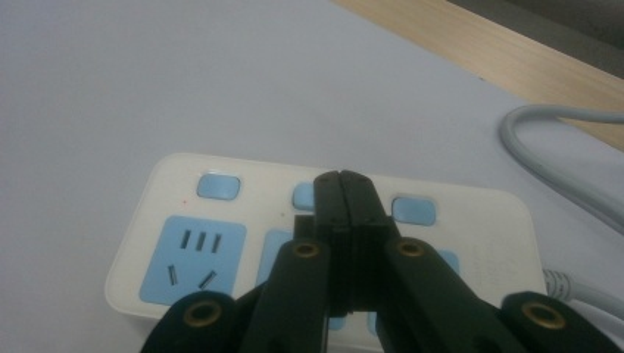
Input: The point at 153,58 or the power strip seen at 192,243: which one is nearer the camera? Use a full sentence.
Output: The nearer to the camera, of the point at 153,58 and the power strip seen at 192,243, is the power strip seen at 192,243.
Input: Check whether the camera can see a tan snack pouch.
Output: no
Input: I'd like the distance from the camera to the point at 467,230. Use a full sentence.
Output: Looking through the camera, the point at 467,230 is about 0.131 meters away.
